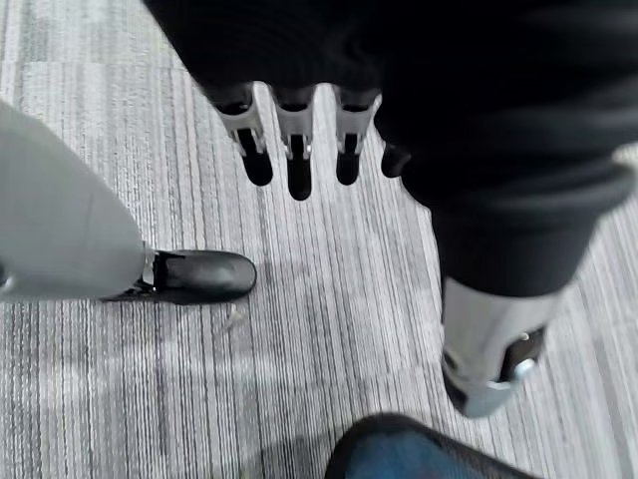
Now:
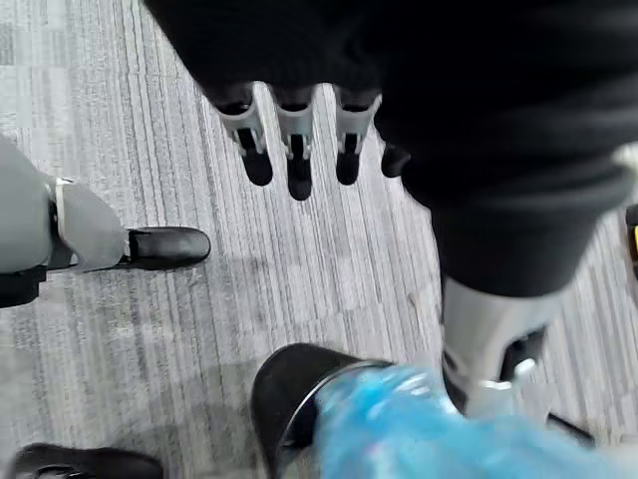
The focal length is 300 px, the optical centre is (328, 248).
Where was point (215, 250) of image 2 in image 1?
[262, 278]
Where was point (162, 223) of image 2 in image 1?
[201, 242]
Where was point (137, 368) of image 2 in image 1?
[156, 435]
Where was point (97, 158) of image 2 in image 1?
[130, 164]
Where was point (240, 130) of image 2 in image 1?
on the gripper
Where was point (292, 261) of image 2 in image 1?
[356, 293]
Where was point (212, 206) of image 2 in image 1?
[261, 221]
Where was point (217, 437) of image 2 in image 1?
out of view
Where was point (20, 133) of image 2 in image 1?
hidden
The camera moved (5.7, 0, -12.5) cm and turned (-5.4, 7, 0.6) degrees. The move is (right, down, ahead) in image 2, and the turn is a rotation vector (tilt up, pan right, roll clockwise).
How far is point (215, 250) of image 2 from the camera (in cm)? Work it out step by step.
Same point in image 1: (262, 278)
Lens distortion: small
With the camera's turn undone = (262, 278) rotated by (5.4, -7, -0.6) degrees = (223, 251)
Shift in x = 223 − 215 = 8 px, too small to triangulate
Depth ≈ 52.3 cm
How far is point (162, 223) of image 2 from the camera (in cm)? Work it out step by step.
Same point in image 1: (201, 242)
Lens distortion: small
With the camera's turn undone = (201, 242) rotated by (5.4, -7, -0.6) degrees = (154, 214)
Shift in y = 214 − 223 = -9 px, too small to triangulate
Depth ≈ 49.5 cm
